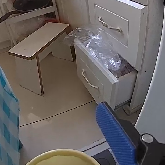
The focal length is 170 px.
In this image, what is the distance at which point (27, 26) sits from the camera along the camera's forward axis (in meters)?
1.050

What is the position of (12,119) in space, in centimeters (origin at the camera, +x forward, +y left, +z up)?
(57.3, 25.4, -14.5)

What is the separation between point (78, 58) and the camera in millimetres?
766

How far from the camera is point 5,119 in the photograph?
50.6 cm

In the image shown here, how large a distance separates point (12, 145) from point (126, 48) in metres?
0.498

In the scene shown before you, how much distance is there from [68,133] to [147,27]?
1.767 ft

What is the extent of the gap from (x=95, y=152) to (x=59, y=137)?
0.179 metres

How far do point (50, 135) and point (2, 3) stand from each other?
0.905 meters

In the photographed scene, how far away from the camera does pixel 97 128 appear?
748mm

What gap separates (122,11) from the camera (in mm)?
483

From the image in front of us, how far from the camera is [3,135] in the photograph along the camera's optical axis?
42.9 centimetres

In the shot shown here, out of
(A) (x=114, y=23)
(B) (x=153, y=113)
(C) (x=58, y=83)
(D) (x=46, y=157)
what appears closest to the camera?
(B) (x=153, y=113)

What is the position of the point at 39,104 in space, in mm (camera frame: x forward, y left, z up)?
(858, 224, -117)

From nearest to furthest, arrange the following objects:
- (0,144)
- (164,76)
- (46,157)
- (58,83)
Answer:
(164,76)
(0,144)
(46,157)
(58,83)

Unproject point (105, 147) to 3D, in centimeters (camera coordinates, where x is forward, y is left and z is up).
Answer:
(67.3, -11.3, -27.8)

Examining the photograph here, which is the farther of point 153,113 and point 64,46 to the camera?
point 64,46

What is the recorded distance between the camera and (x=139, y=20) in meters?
0.431

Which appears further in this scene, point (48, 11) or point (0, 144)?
point (48, 11)

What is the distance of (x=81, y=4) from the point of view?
72.5 cm

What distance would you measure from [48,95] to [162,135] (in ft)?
2.322

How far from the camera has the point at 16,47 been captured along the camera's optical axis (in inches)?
31.51

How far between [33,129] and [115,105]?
1.282 feet

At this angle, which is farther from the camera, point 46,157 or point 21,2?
point 21,2
